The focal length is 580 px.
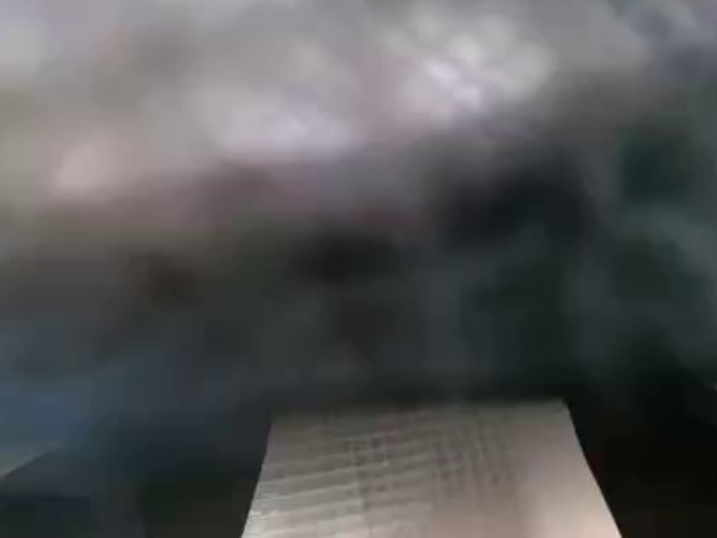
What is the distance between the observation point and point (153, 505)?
61mm

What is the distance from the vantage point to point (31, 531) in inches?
1.63

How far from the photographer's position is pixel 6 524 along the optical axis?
0.039 meters

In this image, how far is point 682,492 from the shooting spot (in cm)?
7.2

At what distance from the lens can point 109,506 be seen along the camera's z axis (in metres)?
0.052

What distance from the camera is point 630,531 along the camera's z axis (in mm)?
84
